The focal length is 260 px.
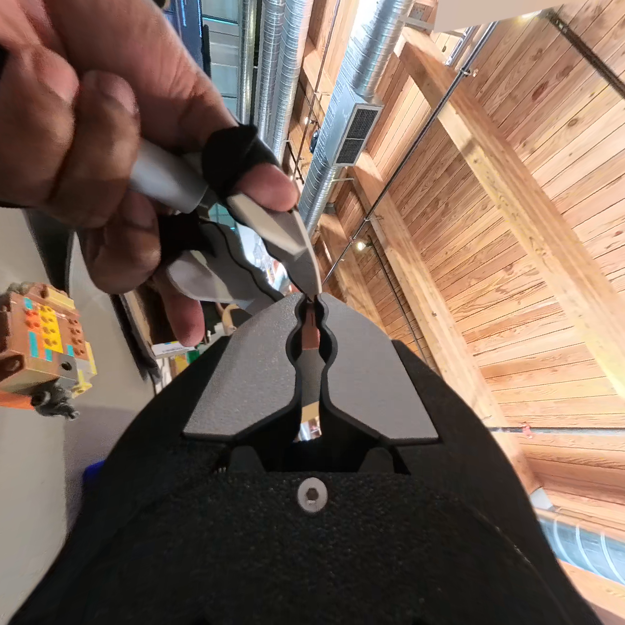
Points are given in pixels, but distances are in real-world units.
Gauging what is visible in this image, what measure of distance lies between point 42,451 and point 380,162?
4.069 meters

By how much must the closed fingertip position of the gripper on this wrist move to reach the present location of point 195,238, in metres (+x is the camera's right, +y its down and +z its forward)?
(-0.068, -0.035, 0.010)

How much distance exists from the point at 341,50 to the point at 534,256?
3.962 meters

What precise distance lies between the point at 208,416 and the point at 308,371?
520 mm

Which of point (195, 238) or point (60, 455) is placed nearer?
point (195, 238)

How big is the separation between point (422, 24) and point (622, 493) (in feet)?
12.637

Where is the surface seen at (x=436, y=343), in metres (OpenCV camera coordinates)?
(1.303, 0.328, 2.766)

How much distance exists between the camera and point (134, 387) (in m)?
0.357

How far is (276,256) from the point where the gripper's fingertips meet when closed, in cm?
3.2

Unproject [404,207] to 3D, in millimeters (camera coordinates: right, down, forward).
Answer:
(1135, -1300, 3247)

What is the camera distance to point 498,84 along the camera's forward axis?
2112 millimetres

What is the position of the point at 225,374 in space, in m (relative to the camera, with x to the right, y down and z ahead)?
(-0.027, 0.019, 0.080)

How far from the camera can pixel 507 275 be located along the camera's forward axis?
232.5 cm

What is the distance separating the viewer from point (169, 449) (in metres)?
0.060

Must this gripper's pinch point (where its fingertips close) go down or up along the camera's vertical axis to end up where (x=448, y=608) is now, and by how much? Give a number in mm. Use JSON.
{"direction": "down", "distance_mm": 52}

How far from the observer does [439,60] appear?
2.374m

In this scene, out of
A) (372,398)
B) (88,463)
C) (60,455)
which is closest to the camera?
(372,398)

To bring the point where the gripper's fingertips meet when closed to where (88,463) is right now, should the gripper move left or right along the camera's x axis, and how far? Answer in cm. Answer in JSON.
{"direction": "left", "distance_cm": 17.7}

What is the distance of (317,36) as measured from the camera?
4.178 meters

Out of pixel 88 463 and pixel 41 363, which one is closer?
pixel 41 363

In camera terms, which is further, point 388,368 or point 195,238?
point 195,238

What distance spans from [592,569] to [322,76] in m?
5.789

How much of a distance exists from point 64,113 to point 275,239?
0.079 metres

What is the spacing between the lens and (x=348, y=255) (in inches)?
176.17

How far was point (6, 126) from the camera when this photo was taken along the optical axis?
0.076 meters

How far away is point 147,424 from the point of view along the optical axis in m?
0.065

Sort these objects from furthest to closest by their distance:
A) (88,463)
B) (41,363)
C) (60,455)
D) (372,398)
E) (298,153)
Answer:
(298,153), (88,463), (60,455), (41,363), (372,398)
